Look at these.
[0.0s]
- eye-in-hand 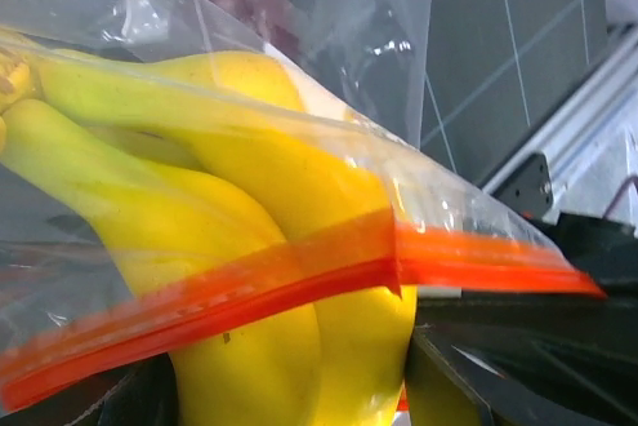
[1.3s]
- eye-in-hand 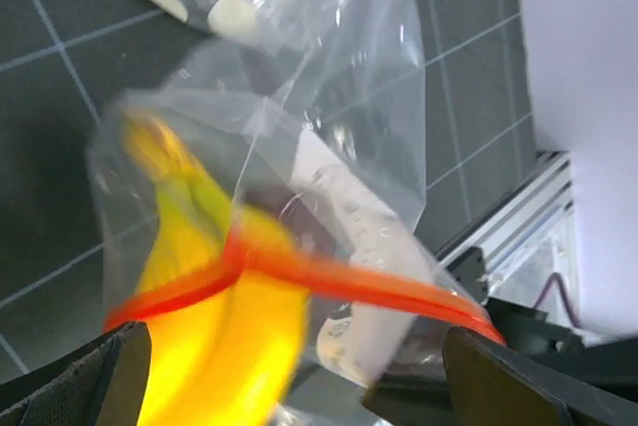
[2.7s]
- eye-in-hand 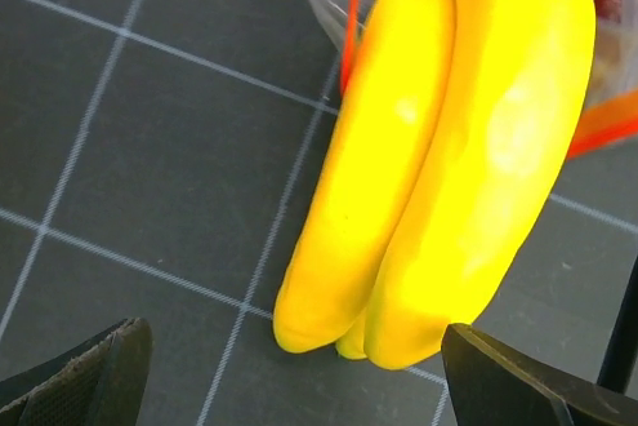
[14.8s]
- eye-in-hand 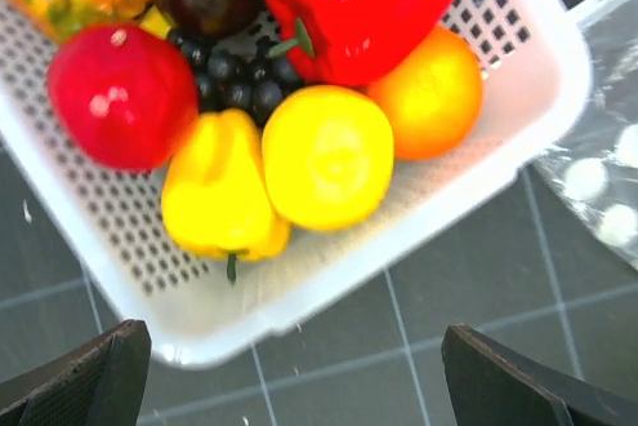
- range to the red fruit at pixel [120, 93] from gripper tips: 0.16 m
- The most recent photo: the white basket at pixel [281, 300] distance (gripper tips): 0.10 m
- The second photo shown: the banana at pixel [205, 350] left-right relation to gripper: left
